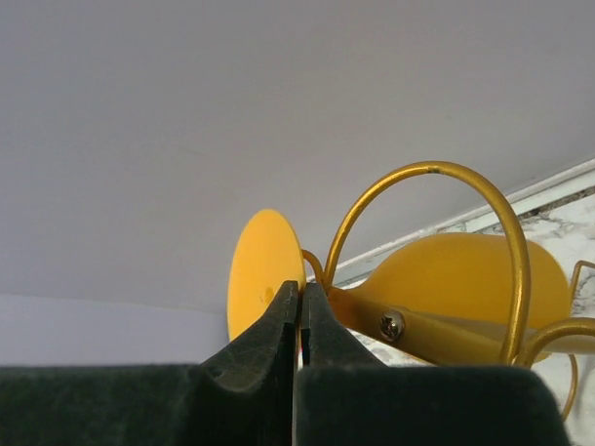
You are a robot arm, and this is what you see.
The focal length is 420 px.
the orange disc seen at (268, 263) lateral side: Left.
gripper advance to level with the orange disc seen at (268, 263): 18 mm.
